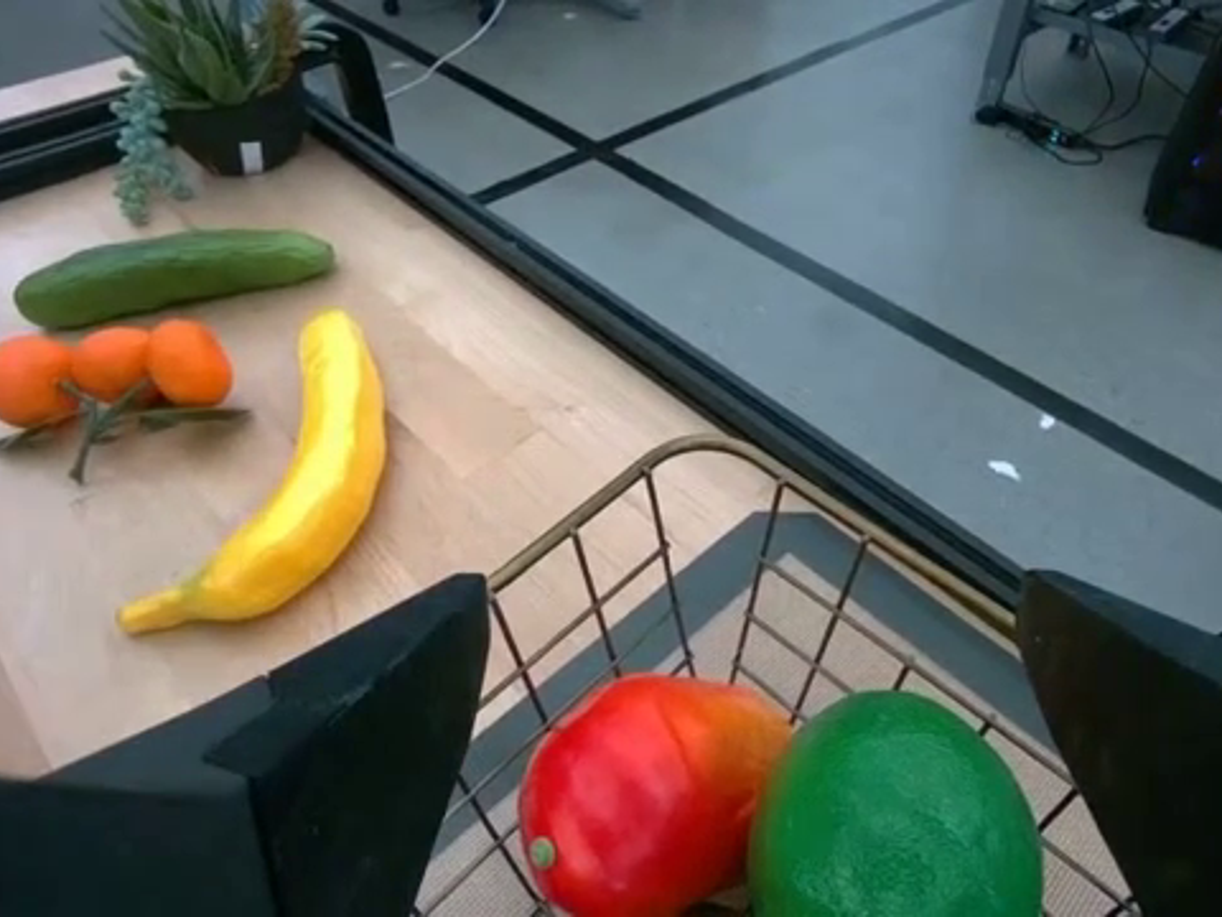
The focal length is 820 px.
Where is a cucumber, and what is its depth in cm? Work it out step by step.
Position in the image: (123, 278)
Edge pixels: (165, 236), (179, 301)
Span in the image = sqrt((179 - 165)**2 + (301 - 236)**2) = 66 px
True span ~ 3.6 cm
Depth = focal length * true span / span in the image = 820 * 3.6 / 66 = 44.7 cm
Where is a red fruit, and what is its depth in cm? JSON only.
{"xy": [650, 767], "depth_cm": 20.3}
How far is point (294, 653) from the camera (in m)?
0.327
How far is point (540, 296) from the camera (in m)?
0.479
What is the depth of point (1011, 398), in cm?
164.8
